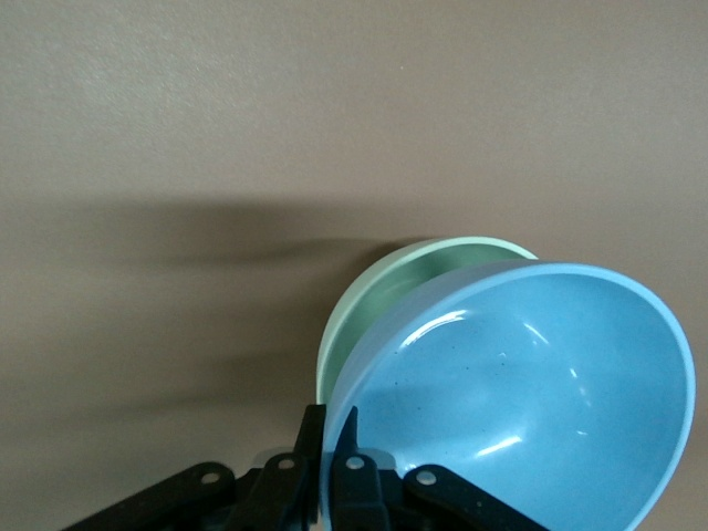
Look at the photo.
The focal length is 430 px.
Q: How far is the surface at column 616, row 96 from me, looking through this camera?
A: around 24.7 cm
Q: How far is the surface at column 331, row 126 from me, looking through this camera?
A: around 20.2 cm
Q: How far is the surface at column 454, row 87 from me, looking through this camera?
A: around 21.6 cm
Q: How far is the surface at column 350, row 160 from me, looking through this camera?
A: around 20.9 cm
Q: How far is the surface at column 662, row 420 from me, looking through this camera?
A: around 15.7 cm
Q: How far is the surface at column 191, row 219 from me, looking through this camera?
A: around 19.3 cm
